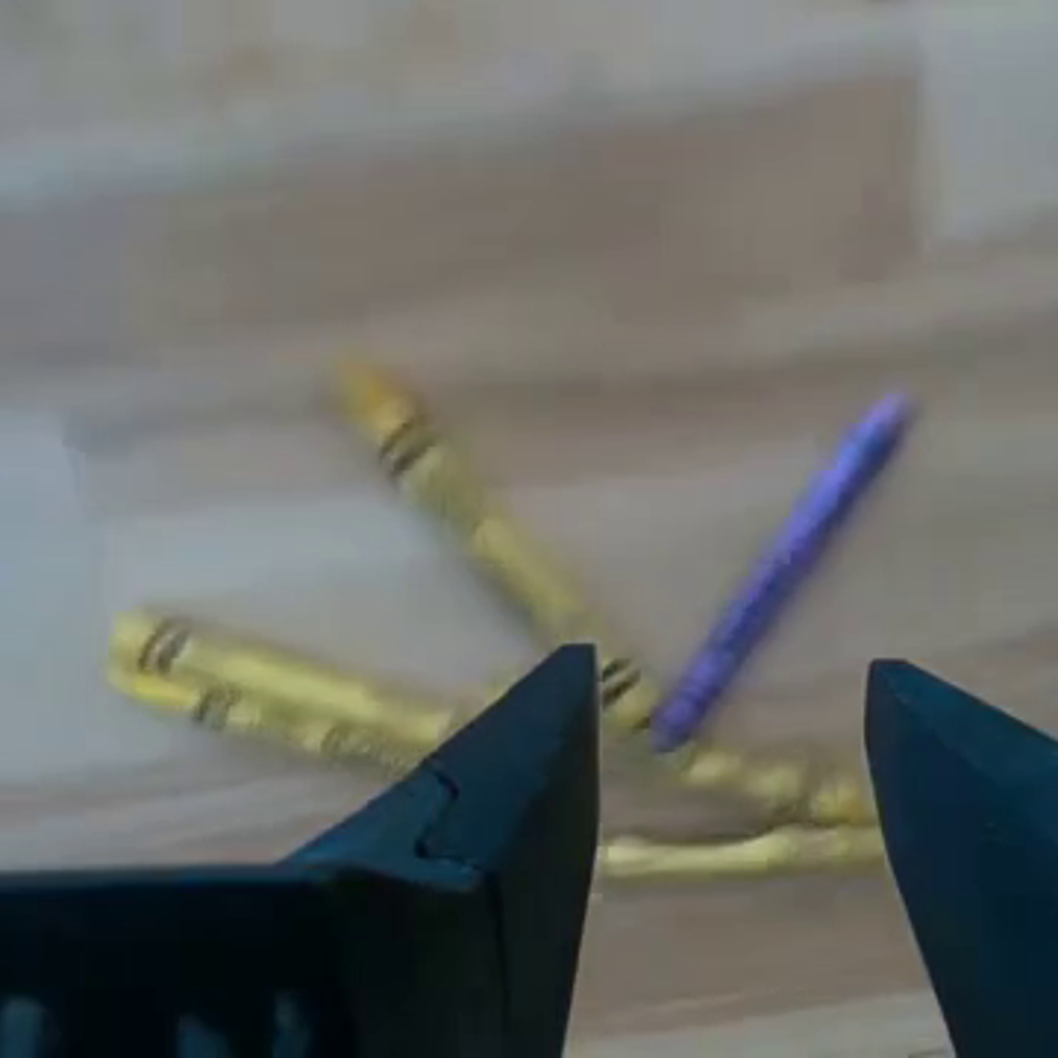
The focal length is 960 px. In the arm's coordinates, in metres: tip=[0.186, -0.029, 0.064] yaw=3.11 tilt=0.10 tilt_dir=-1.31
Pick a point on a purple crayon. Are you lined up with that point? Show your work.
Purple crayon: pixel (780, 568)
Spot straight below the gripper: (732, 515)
Error right in the picture ≈ 0.010 m
Error up in the picture ≈ -0.011 m
Picture right, in the arm's axes = (cos(yaw), sin(yaw)) = (cos(3.11), sin(3.11)) = (-1.000, 0.032)
Picture up, in the arm's axes = (-sin(yaw), cos(yaw)) = (-0.032, -1.000)
Move = error right × picture right + error up × picture up = 0.010 × (-1.000, 0.032) + (-0.011) × (-0.032, -1.000) = (-0.010, 0.011) m
Goal = tip + move = (0.186, -0.029) + (-0.010, 0.011) = (0.176, -0.018) m
Distance to move = √((-0.010)² + 0.011²) = 0.015 m
Lined up (within 0.02 m)? 0.015 < 0.02, so yes
